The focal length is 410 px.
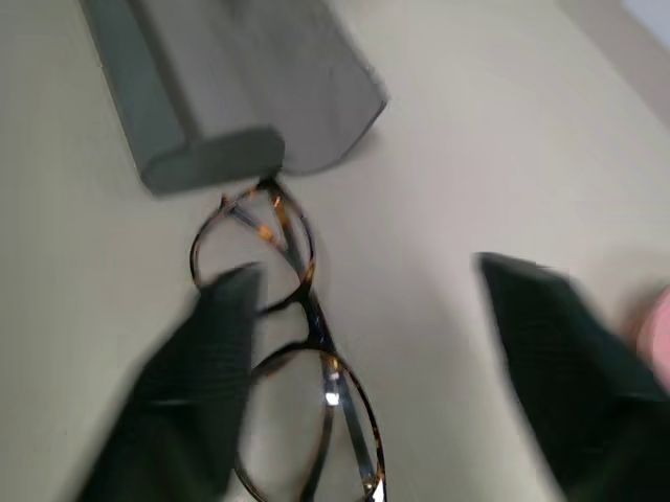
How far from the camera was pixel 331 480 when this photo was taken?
0.134 metres

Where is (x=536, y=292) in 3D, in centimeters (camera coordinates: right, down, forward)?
(3.9, 0.8, 7.8)

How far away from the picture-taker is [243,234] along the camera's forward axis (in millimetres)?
169

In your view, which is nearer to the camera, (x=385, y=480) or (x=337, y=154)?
(x=385, y=480)

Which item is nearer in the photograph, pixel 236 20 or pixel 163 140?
pixel 163 140

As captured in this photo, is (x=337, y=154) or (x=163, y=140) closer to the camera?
(x=163, y=140)

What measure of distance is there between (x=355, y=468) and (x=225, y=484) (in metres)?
0.079

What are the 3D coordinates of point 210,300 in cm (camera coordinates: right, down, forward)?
(-2.3, 1.0, 8.0)

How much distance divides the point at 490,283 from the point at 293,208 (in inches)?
4.13

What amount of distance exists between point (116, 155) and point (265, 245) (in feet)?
0.232

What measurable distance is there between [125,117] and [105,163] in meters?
0.020

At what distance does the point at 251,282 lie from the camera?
9.2 cm

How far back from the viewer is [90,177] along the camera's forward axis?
0.158 metres

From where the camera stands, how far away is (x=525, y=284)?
82 mm

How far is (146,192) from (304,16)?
13.2 cm

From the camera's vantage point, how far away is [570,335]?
0.068m

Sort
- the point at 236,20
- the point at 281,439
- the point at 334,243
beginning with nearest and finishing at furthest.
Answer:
the point at 281,439 → the point at 334,243 → the point at 236,20

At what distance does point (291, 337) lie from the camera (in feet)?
0.504

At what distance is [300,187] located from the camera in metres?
0.190

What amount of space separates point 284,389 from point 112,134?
4.94 inches

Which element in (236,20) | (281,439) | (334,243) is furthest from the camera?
(236,20)

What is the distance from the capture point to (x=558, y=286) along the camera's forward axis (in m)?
0.077

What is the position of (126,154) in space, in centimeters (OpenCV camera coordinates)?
(-8.4, -3.9, 17.0)
